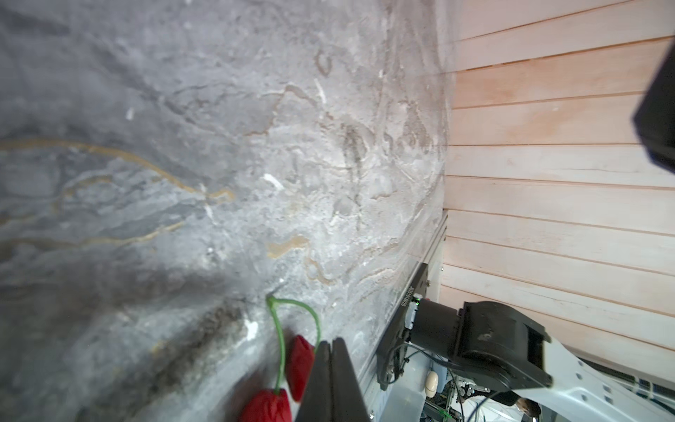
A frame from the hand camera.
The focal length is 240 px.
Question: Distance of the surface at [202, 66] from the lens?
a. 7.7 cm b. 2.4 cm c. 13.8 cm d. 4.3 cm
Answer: a

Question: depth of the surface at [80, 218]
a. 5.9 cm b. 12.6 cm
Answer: a

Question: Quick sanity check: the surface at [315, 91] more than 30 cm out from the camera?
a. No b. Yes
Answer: a

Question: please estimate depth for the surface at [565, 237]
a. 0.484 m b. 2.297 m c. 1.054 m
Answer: a

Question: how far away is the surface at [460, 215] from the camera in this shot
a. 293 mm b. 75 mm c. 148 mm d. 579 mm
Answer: d

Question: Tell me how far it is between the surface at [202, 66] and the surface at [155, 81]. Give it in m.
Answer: 0.016 m

